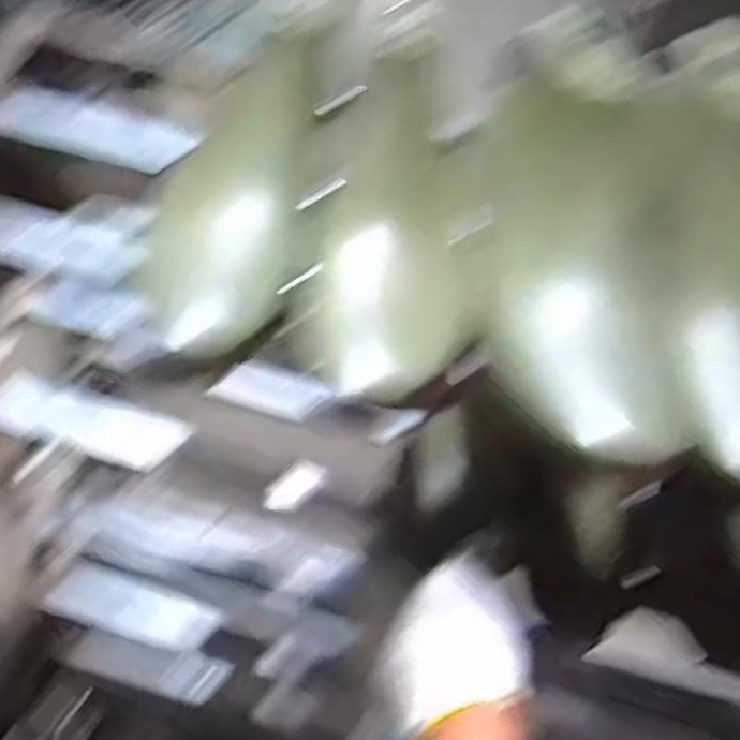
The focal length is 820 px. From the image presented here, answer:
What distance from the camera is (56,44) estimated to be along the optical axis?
569 mm

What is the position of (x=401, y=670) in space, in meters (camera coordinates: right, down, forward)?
(0.014, 0.165, 0.490)

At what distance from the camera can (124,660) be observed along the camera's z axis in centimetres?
117.7

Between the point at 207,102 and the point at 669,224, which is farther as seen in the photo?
the point at 207,102

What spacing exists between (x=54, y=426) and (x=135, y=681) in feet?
2.116

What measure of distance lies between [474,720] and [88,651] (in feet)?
2.862

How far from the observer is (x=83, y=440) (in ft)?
2.053

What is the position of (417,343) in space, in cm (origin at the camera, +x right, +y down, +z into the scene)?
(2.4, -1.6, 45.1)

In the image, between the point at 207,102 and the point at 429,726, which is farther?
the point at 207,102

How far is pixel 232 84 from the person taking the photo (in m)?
0.574

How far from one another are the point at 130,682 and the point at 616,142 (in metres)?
0.980

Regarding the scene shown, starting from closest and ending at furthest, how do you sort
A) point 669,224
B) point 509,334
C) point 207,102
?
point 509,334 → point 669,224 → point 207,102

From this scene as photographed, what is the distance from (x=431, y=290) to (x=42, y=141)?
10.98 inches

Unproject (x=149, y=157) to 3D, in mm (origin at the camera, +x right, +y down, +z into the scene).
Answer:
(-148, -143, 525)

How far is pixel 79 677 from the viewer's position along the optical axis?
1.180 m

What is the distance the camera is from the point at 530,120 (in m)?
0.491

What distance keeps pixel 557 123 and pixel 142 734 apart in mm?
1074

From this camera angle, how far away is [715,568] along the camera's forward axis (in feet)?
2.485

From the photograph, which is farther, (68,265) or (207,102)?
(207,102)

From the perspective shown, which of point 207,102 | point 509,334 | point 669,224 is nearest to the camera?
point 509,334

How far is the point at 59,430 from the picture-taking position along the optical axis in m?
0.629

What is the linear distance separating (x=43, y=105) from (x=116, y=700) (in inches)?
37.66

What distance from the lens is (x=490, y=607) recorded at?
0.507 meters
